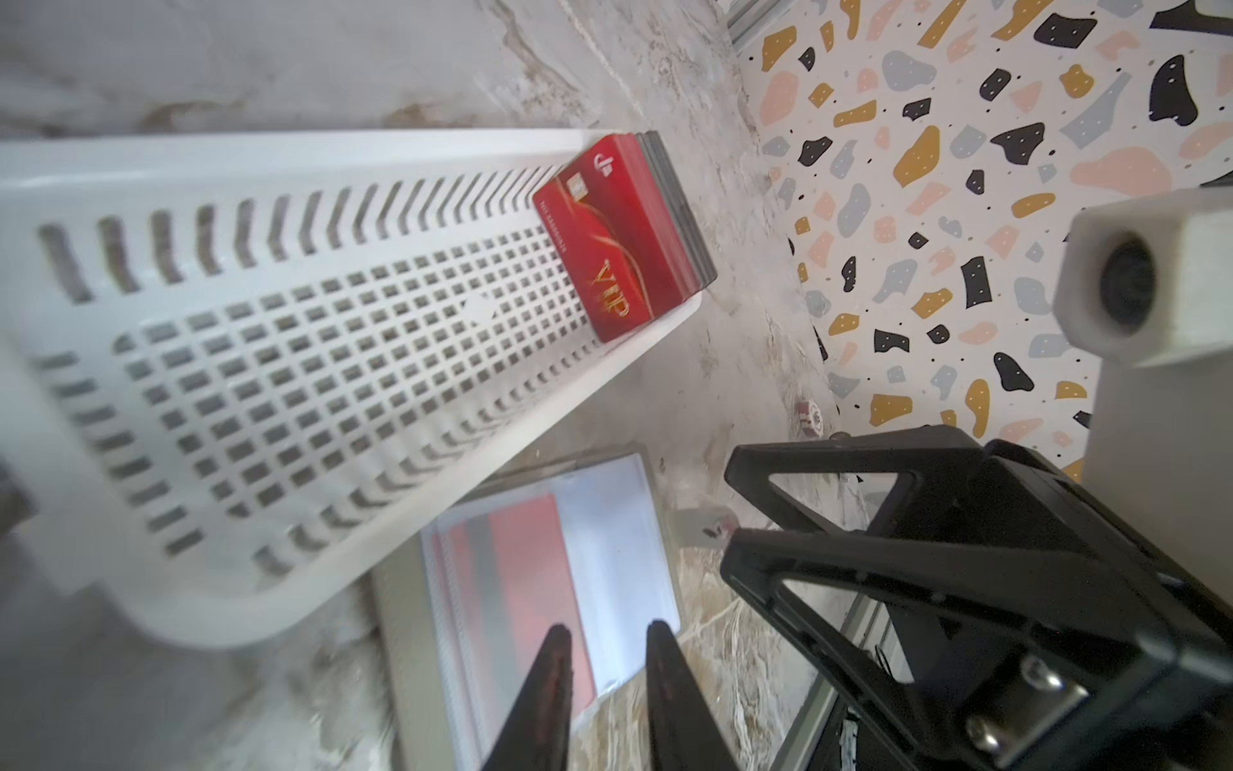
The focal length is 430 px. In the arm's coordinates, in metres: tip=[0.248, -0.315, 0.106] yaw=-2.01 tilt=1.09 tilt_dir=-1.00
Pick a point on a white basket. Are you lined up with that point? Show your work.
White basket: at (297, 330)
Spot straight below the gripper: (425, 624)
Error right in the image ≈ -0.059 m
Error up in the image ≈ 0.086 m
Image right, in the arm's axes = (cos(yaw), sin(yaw)) = (cos(-2.01), sin(-2.01)) = (-0.425, -0.905)
Image up, in the arm's axes = (-sin(yaw), cos(yaw)) = (0.905, -0.425)
Move = error right × image right + error up × image up = -0.059 × (-0.425, -0.905) + 0.086 × (0.905, -0.425) = (0.103, 0.017) m
Target = tip + move = (0.248, -0.315) + (0.103, 0.017) = (0.351, -0.298) m
Length of the move = √(0.103² + 0.017²) = 0.104 m
Lined up (within 0.02 m)? 0.104 ≥ 0.02, so no
